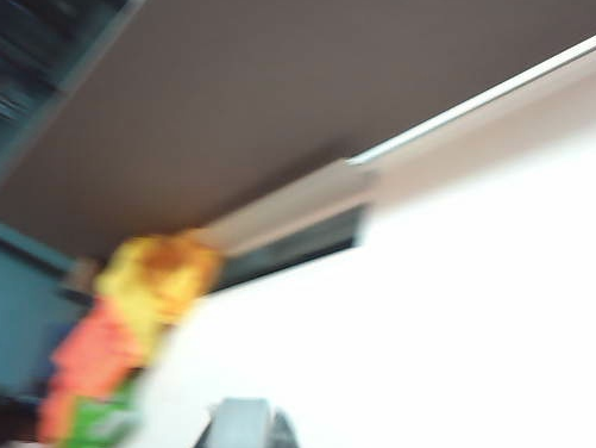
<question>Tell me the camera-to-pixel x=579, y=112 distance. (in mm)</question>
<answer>485 mm</answer>
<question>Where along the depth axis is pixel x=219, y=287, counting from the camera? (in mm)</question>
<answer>855 mm</answer>
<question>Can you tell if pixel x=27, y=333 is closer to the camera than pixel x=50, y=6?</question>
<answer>Yes</answer>
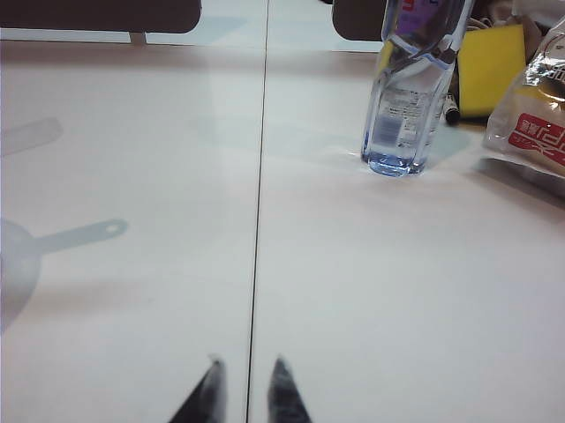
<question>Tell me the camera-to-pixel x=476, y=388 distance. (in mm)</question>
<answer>213 mm</answer>
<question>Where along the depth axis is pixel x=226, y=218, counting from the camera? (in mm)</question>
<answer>314 mm</answer>
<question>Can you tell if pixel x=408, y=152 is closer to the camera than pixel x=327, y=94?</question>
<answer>Yes</answer>
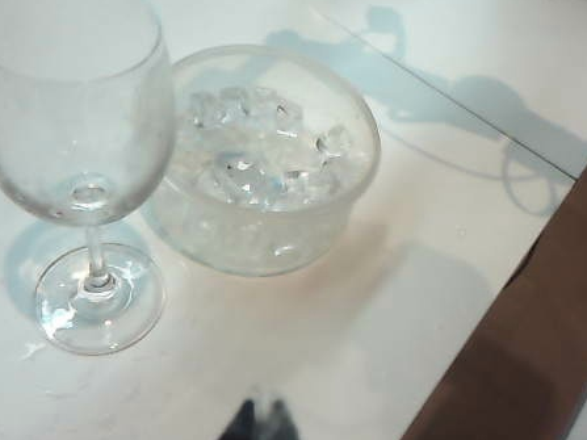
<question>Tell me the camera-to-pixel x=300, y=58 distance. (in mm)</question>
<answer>423 mm</answer>
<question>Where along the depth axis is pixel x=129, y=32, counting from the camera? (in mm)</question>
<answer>241 mm</answer>
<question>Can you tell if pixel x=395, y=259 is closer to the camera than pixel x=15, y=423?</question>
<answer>No</answer>
